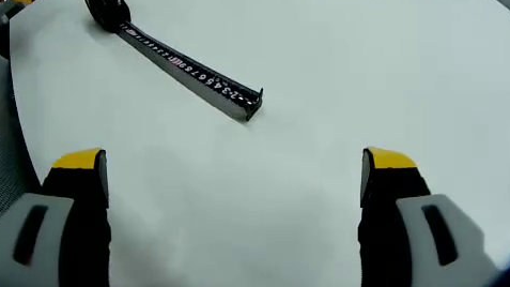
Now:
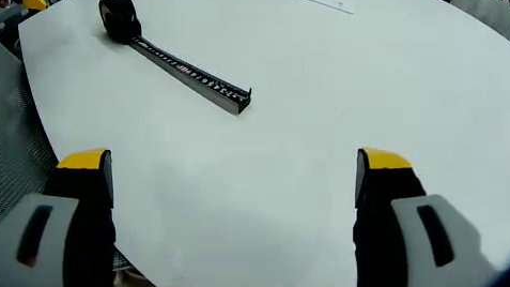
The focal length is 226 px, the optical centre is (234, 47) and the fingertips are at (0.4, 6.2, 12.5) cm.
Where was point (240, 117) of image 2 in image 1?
[248, 125]
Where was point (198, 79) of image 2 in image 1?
[194, 75]
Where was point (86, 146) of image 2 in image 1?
[78, 146]
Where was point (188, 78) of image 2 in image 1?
[182, 74]
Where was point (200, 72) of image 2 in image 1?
[197, 65]
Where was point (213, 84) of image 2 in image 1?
[213, 81]
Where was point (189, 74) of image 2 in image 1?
[184, 68]
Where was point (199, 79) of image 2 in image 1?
[195, 75]
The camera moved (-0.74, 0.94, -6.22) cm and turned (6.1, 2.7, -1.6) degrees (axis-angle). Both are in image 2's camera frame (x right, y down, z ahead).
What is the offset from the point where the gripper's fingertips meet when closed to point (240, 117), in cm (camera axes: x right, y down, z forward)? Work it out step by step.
Match in image 1: (248, 125)
Lens distortion: small
With the camera's turn undone = (248, 125) rotated by (-6.1, -2.7, 1.6) degrees = (235, 153)
Shift in y = 153 − 117 = 36 px
Pixels from centre = 153 − 47 = 106 px
Depth = (focal length × move down − pixels from centre × move ahead) / shift = (226 × 0.94 − 106 × (-6.22)) / 36 = (212.44 − (-659.32)) / 36 = 871.76 / 36 = 24.2 cm
Right of the camera ≈ 0.6 cm
Down from the camera ≈ 7.7 cm
From the fingertips = (right, down, depth) − fingertips = (0.6, 7.7, 24.2) − (0.4, 6.2, 12.5) = (0.2, 1.5, 11.7) cm
Would the fingertips close on that exact spot? no
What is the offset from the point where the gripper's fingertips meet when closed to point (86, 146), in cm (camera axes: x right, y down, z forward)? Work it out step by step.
Match in image 1: (78, 146)
Lens distortion: too large to triangulate
Depth ≈ 19.9 cm
Right of the camera ≈ -17.0 cm
Down from the camera ≈ 11.3 cm
From the fingertips = (right, down, depth) − fingertips = (-17.0, 11.3, 19.9) − (0.4, 6.2, 12.5) = (-17.4, 5.1, 7.4) cm
Would the fingertips close on that exact spot? no
